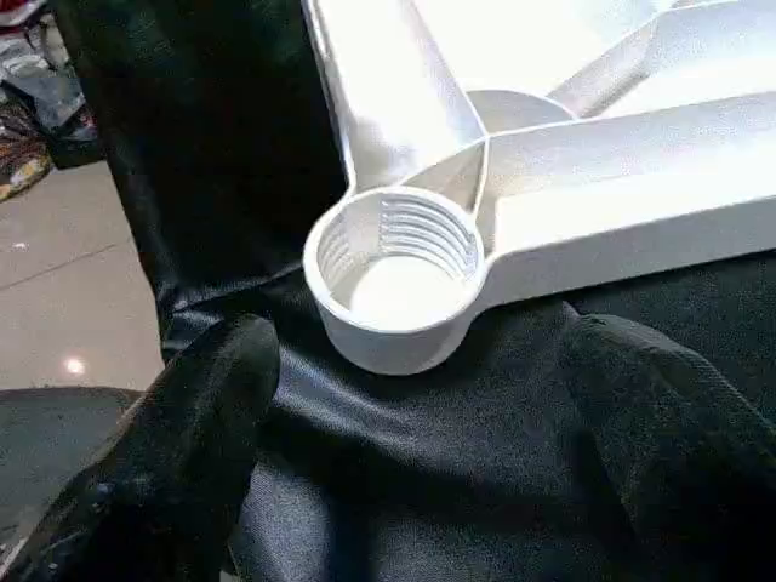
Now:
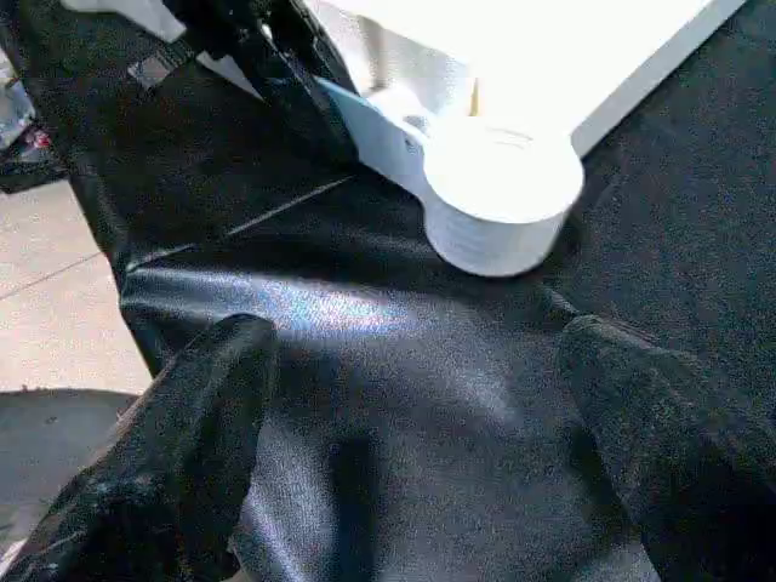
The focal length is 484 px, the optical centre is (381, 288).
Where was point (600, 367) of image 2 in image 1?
on the gripper
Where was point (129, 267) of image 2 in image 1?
moved
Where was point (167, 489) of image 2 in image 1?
on the gripper
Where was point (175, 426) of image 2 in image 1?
on the gripper
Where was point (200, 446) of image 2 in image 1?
on the gripper
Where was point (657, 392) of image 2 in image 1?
on the gripper
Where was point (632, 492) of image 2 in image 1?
on the gripper
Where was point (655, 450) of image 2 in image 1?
on the gripper
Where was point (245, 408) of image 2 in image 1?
on the gripper
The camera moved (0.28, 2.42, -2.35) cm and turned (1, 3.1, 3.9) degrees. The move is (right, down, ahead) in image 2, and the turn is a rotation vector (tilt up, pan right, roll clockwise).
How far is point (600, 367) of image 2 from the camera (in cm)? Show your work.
Match in image 1: it moves with the camera, so can't triangulate
Depth ~ 8.6 cm
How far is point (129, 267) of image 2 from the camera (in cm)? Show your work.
Match in image 1: it moved, so can't triangulate
Depth ~ 19.6 cm
